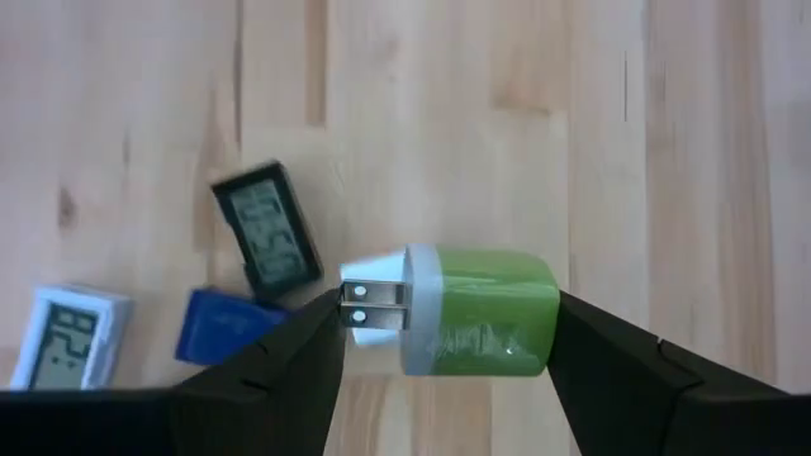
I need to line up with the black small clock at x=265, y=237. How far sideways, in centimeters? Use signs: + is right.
-7.8
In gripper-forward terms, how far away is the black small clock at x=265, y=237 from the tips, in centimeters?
8.4
